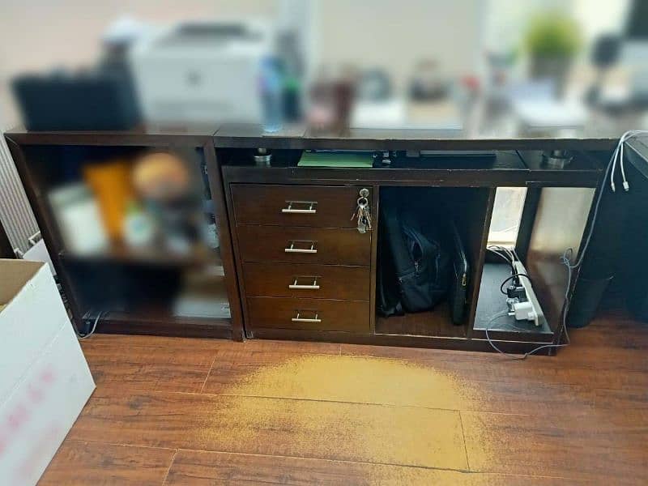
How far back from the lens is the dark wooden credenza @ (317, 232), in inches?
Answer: 91 in.
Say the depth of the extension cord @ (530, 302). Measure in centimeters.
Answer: 255 cm.
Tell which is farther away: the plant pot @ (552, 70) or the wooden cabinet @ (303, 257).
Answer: The wooden cabinet.
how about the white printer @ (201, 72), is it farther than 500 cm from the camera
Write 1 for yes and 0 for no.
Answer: 0
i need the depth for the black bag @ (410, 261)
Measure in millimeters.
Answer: 2485 mm.
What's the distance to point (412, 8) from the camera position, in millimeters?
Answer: 1945 mm.
